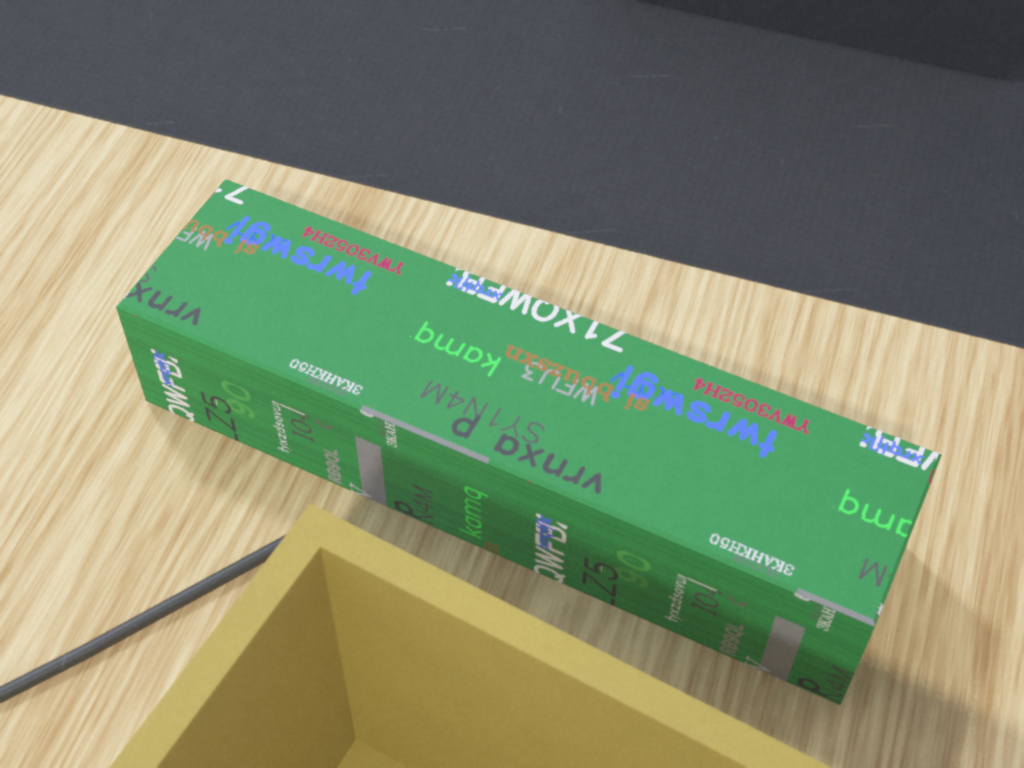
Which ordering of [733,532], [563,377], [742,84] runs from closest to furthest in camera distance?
[733,532] → [563,377] → [742,84]

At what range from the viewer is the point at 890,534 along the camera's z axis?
30.0cm

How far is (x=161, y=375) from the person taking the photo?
0.349m

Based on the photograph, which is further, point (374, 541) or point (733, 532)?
point (733, 532)

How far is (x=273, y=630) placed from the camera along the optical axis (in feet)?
0.796

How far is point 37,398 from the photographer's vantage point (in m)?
0.364

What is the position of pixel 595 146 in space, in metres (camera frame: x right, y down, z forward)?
(0.087, -0.246, 1.539)

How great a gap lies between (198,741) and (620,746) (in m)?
0.068

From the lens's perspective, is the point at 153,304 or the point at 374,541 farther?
the point at 153,304

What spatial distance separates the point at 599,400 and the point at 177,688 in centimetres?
12.1

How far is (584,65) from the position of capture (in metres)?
1.613

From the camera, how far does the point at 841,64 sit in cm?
161.8

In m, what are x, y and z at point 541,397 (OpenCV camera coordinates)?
(0.006, 0.003, 0.319)

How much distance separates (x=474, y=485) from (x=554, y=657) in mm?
89

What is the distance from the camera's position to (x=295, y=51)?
162.2 cm

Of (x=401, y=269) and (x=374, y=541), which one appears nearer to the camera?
(x=374, y=541)

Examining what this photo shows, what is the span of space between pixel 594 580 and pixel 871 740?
6.7 cm

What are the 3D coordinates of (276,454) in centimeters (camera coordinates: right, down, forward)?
(-5.6, 1.7, 35.2)

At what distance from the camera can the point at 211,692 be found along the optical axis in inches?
9.06

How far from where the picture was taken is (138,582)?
13.15 inches

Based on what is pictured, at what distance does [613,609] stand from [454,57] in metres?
1.353

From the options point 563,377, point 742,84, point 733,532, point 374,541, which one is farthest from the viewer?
point 742,84

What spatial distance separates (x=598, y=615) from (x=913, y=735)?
0.071 meters
